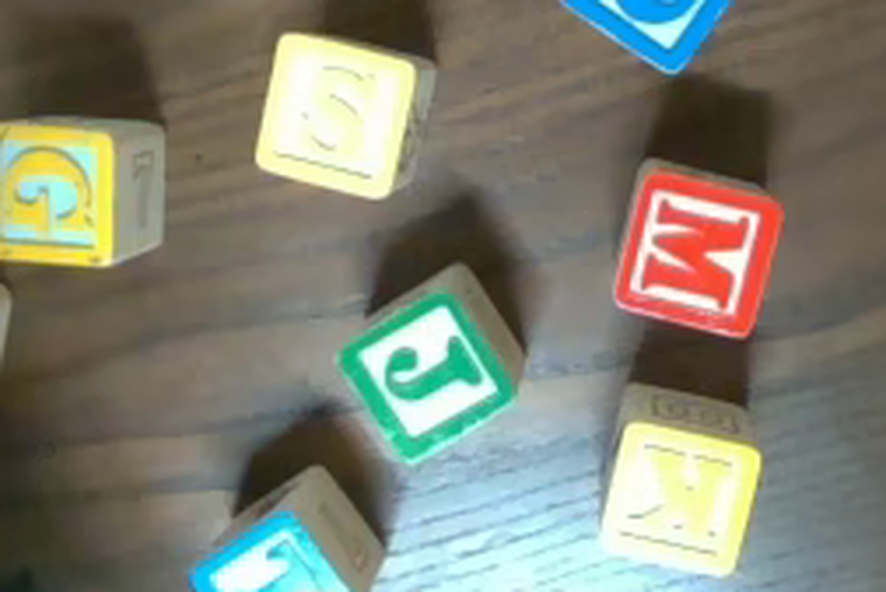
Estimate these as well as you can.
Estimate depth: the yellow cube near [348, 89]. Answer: about 24.1 cm
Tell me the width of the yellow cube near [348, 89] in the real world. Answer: about 3.3 cm
